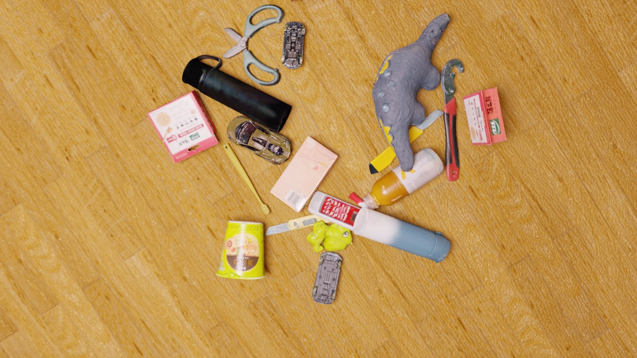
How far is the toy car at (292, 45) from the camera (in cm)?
102.2
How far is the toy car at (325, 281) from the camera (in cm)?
105.8
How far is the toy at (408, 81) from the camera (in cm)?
98.6
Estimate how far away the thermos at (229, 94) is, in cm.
101.8
